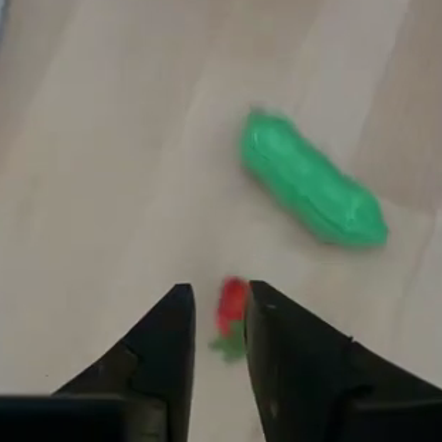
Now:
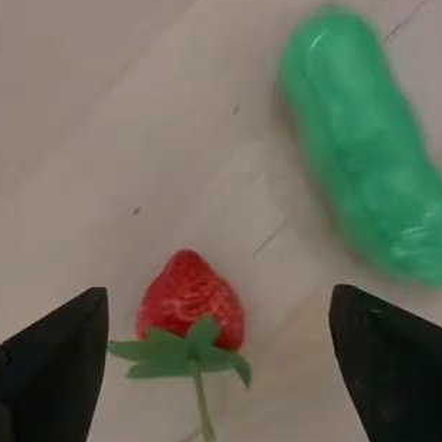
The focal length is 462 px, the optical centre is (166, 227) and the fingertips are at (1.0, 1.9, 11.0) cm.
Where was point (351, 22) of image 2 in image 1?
[271, 120]
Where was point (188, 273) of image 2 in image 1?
[234, 290]
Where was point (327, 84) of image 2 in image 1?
[271, 156]
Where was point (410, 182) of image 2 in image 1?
[336, 190]
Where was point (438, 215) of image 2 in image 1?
[359, 202]
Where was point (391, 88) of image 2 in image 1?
[306, 146]
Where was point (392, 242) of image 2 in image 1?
[341, 226]
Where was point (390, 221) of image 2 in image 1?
[334, 215]
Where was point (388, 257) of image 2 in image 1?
[343, 236]
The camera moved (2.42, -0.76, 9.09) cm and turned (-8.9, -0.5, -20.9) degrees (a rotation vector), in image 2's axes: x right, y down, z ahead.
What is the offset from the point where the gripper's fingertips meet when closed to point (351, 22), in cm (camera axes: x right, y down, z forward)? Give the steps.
Match in image 1: (271, 120)
Lens distortion: small
Without the rotation = (271, 120) rotated by (8.9, 0.5, 20.9) degrees = (326, 91)
Disparity in y = 91 − 22 = 69 px
Pixels from centre = 91 − 227 = -136 px
Depth = (focal length × move down − pixels from centre × move ahead) / disparity = (462 × (-0.76) − (-136) × 9.09) / 69 = (-351.12 − (-1236.24)) / 69 = 885.12 / 69 = 12.8 cm
Right of the camera = (x − centre x) × depth / focal length = (351 − 166) × 12.8 / 462 = 5.1 cm
Down from the camera = (y − centre y) × depth / focal length = (22 − 227) × 12.8 / 462 = -5.7 cm
From the fingertips = (right, down, depth) − fingertips = (5.1, -5.7, 12.8) − (1.0, 1.9, 11.0) = (4.1, -7.6, 1.8) cm
Between the fingers? no
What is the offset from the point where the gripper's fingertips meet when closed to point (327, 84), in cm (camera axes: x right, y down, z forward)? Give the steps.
Match in image 1: (271, 156)
Lens distortion: small
Without the rotation = (271, 156) rotated by (8.9, 0.5, 20.9) degrees = (311, 127)
Disparity in y = 127 − 84 = 43 px
Pixels from centre = 127 − 227 = -100 px
Depth = (focal length × move down − pixels from centre × move ahead) / disparity = (462 × (-0.76) − (-100) × 9.09) / 43 = (-351.12 − (-909)) / 43 = 557.88 / 43 = 13.0 cm
Right of the camera = (x − centre x) × depth / focal length = (327 − 166) × 13.0 / 462 = 4.5 cm
Down from the camera = (y − centre y) × depth / focal length = (84 − 227) × 13.0 / 462 = -4.0 cm
From the fingertips = (right, down, depth) − fingertips = (4.5, -4.0, 13.0) − (1.0, 1.9, 11.0) = (3.5, -5.9, 2.0) cm
Between the fingers? no
